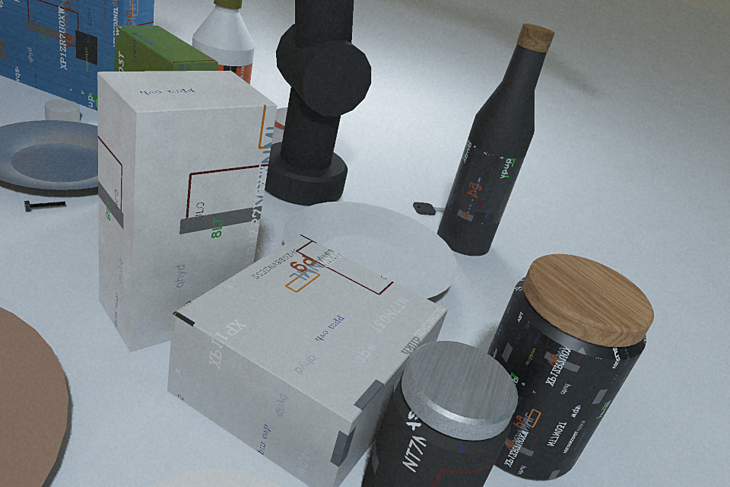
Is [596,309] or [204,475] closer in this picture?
[204,475]

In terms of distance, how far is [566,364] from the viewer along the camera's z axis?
0.36m

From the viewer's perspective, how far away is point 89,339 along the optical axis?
1.424 feet

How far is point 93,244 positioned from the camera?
52.7cm

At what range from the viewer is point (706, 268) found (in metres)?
0.75

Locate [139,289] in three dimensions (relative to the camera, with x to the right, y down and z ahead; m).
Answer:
(-0.150, 0.031, 0.408)

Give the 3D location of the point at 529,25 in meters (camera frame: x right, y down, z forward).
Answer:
(0.151, -0.199, 0.563)

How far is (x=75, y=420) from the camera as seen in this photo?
1.234 feet

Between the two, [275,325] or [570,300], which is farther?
[275,325]

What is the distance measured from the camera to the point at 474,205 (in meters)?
0.62

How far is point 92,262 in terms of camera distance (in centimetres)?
50.6

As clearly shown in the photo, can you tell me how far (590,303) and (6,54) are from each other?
74.9 centimetres

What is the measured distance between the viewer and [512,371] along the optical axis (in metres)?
0.39

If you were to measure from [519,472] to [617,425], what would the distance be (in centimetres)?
11.9

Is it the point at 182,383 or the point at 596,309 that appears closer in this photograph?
the point at 596,309

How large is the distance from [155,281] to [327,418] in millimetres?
156

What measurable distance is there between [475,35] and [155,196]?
4.830ft
